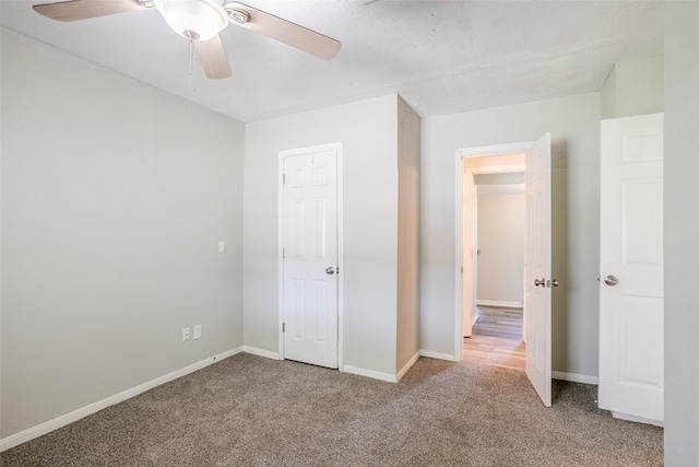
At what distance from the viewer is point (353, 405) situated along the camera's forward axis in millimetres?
2459

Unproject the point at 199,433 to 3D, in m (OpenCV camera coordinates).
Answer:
(-0.97, 1.29, 2.11)

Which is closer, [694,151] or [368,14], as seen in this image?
[694,151]

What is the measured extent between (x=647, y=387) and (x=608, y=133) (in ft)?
5.73

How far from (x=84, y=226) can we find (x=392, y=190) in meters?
2.36

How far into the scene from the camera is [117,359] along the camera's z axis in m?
2.51

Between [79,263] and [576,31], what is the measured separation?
3.57 metres

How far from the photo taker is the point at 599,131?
2838mm

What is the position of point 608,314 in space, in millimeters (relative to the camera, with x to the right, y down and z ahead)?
(1828, 569, 2301)

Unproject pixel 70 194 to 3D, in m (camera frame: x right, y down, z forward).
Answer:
(-1.92, -0.27, 2.25)

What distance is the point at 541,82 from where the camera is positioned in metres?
2.64

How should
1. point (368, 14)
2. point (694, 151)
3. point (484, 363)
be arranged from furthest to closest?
1. point (484, 363)
2. point (368, 14)
3. point (694, 151)

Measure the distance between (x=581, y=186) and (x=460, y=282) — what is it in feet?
4.51

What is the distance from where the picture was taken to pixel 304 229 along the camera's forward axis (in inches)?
131

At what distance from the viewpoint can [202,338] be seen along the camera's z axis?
126 inches

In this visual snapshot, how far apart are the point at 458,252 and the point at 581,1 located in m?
2.16

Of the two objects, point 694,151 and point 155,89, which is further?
point 155,89

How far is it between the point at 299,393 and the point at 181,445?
2.98 feet

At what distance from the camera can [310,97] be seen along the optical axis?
2.96m

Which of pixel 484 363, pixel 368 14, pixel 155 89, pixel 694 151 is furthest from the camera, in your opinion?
pixel 484 363

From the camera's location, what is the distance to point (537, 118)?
3.04 m

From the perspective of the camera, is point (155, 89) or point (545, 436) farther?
point (155, 89)

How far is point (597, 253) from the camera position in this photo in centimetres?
281
